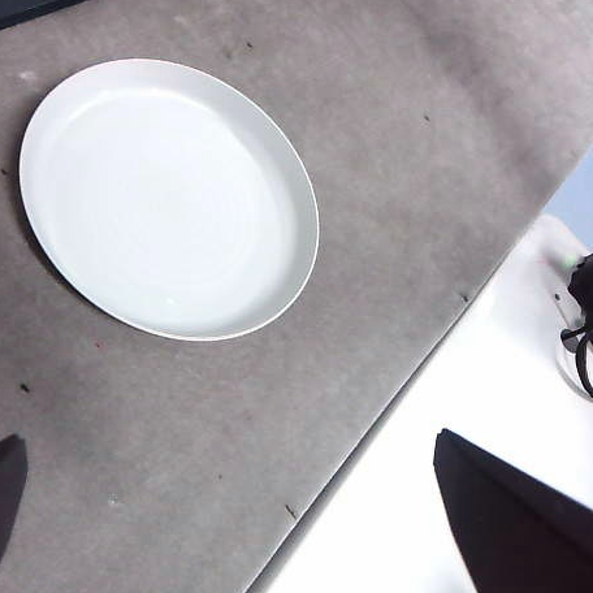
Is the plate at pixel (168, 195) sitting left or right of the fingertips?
left
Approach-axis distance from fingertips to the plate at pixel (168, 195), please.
about 260 mm
